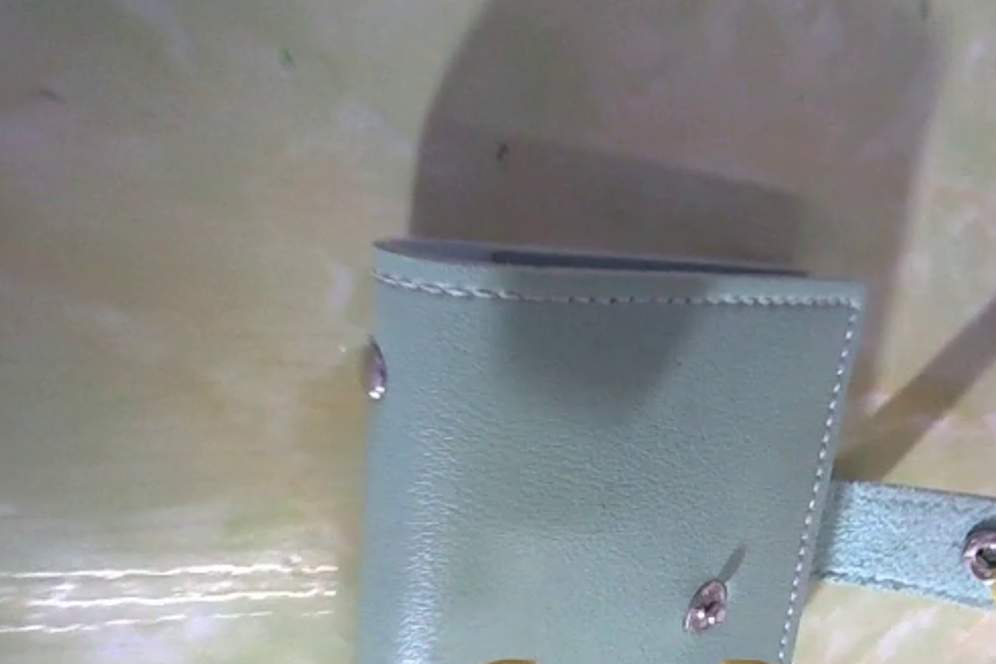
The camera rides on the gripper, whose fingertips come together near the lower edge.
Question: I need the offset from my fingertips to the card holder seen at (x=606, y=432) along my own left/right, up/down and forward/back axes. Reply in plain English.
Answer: The move that takes the tool tip to the card holder, in its own frame, is 3mm to the left, 18mm up and 21mm forward.

